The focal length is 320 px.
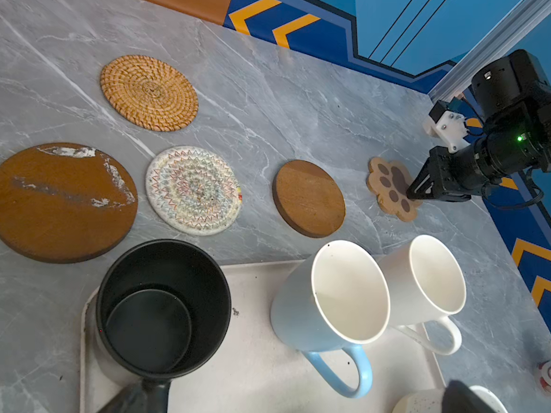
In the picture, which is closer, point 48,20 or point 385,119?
point 48,20

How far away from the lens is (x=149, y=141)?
0.370 meters

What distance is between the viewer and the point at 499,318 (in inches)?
20.11

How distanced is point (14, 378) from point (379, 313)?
27.9 centimetres

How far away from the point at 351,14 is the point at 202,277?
559 mm

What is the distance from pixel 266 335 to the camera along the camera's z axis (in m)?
0.321

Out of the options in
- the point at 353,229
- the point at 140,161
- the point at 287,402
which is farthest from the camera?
the point at 353,229

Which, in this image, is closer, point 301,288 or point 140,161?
point 301,288

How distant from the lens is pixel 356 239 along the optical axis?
446 mm

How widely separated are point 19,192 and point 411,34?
2.343ft

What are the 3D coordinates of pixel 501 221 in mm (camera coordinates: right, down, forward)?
(525, 33, 700)

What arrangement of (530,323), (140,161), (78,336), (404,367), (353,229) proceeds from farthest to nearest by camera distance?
(530,323) > (353,229) > (404,367) > (140,161) > (78,336)

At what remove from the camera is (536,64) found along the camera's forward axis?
0.361 m

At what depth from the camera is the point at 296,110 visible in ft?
1.698

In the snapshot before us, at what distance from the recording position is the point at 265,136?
457 millimetres

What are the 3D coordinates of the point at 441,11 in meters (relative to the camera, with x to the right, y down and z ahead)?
(0.339, -0.368, 0.636)

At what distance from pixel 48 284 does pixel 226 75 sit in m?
0.338

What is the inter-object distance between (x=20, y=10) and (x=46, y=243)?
27.1 centimetres

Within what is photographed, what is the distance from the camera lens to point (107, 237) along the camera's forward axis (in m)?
0.292

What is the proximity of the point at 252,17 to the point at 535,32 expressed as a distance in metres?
0.610

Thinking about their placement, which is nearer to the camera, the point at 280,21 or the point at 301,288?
the point at 301,288

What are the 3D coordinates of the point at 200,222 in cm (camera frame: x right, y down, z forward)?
(-7.8, 1.7, 34.3)

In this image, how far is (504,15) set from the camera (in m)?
0.679
